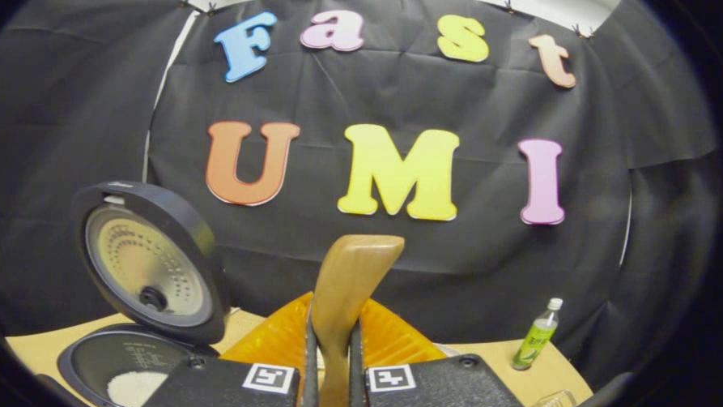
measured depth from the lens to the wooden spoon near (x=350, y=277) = 10 centimeters.
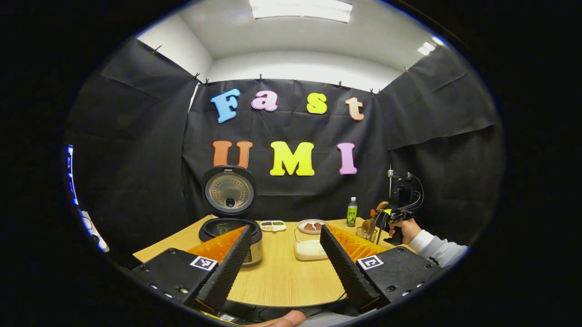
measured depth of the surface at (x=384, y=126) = 122 centimeters.
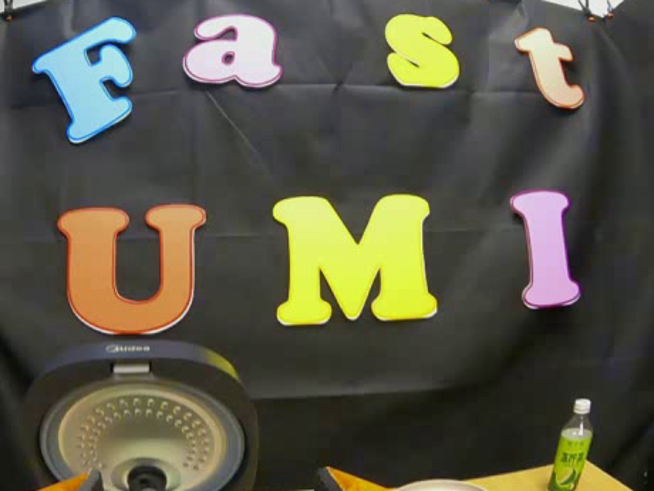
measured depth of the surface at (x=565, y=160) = 106 centimeters.
